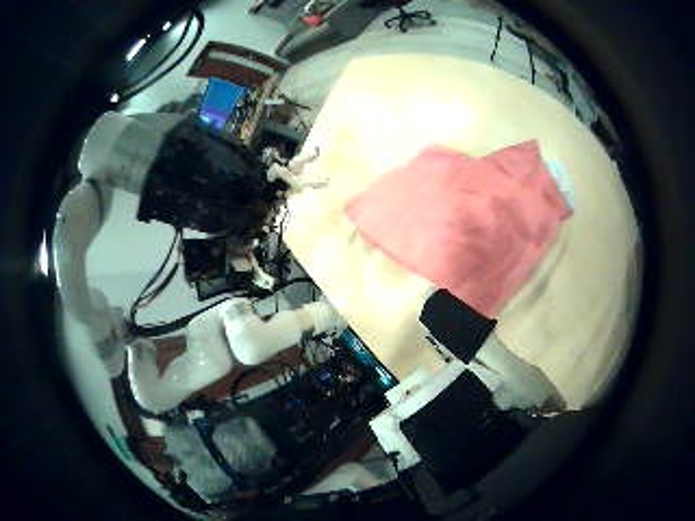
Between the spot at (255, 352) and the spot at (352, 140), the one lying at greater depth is the spot at (352, 140).
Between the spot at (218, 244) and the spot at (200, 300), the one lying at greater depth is the spot at (200, 300).
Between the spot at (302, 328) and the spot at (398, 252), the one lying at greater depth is the spot at (302, 328).
